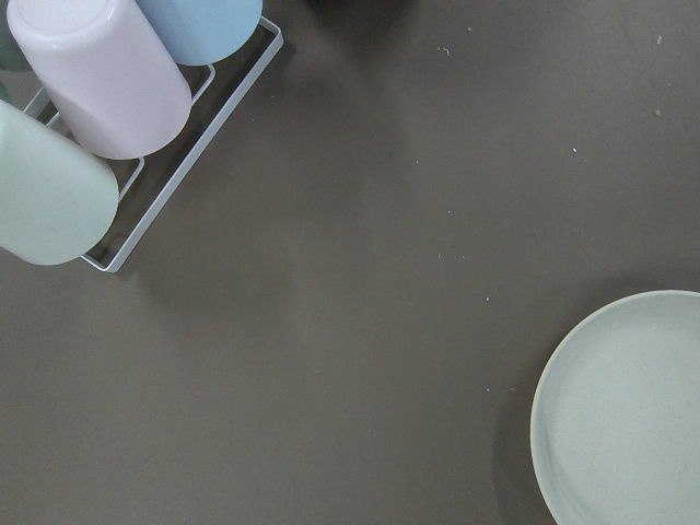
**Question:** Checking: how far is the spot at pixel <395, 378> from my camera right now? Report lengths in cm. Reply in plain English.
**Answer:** Along the camera's viewing axis, the spot at pixel <395, 378> is 37.2 cm out.

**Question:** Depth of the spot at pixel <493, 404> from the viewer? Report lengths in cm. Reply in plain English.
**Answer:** The range from the camera to the spot at pixel <493, 404> is 36.8 cm.

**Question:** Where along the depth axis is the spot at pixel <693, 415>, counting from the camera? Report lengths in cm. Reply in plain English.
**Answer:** The spot at pixel <693, 415> sits 35.9 cm from the camera.

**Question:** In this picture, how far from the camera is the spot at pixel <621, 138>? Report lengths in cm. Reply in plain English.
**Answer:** The camera's distance to the spot at pixel <621, 138> comes out to 38.8 cm.

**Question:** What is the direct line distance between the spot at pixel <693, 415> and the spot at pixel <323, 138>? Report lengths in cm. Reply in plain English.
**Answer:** The estimated distance from the spot at pixel <323, 138> to the spot at pixel <693, 415> is 33.7 cm.

